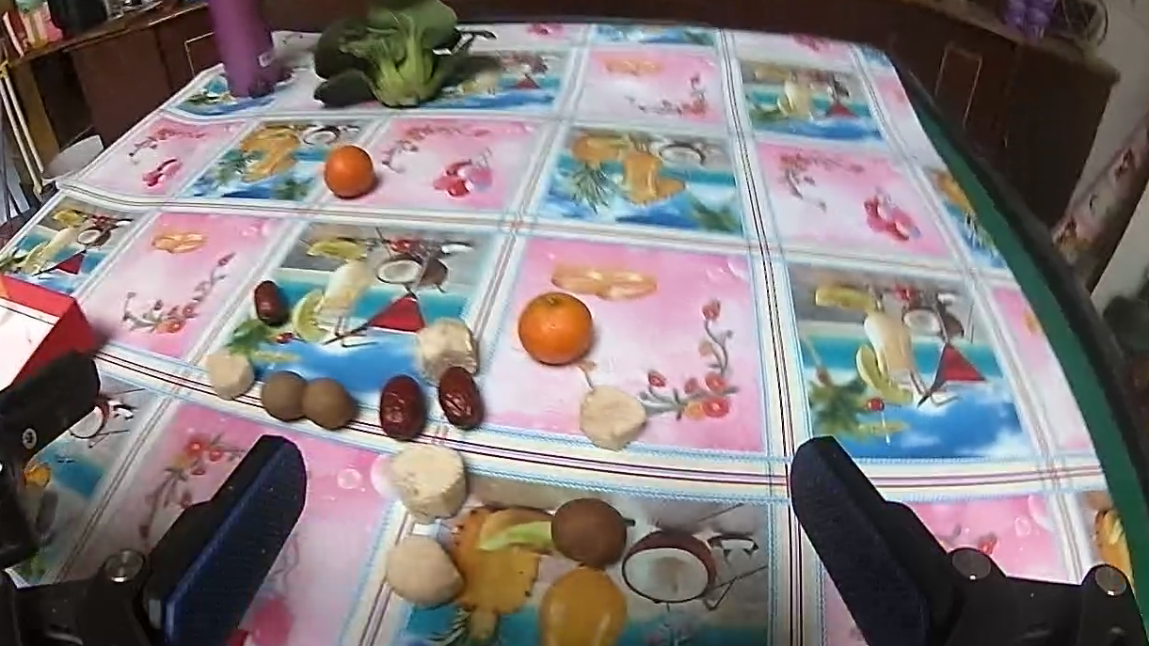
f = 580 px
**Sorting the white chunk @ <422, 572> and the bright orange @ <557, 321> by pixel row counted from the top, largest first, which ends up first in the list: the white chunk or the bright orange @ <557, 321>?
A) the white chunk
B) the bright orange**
A) the white chunk

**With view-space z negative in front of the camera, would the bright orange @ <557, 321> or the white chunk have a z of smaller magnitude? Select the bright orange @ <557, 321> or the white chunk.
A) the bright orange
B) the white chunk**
B) the white chunk

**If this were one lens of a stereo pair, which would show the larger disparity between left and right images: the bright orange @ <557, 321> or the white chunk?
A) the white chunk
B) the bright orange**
A) the white chunk

